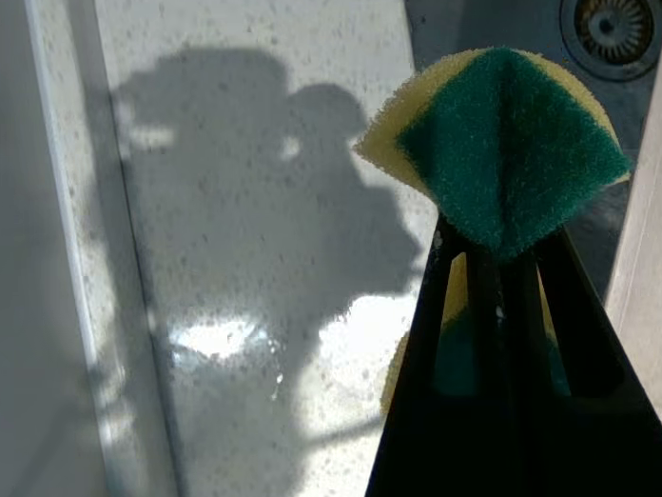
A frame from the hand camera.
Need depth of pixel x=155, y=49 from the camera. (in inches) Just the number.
13.5
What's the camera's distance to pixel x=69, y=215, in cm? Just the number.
30.4
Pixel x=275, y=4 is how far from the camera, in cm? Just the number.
34.2
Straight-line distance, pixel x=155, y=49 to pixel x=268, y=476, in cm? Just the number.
23.3
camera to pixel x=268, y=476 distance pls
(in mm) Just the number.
339
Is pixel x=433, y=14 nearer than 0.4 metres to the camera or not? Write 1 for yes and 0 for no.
0
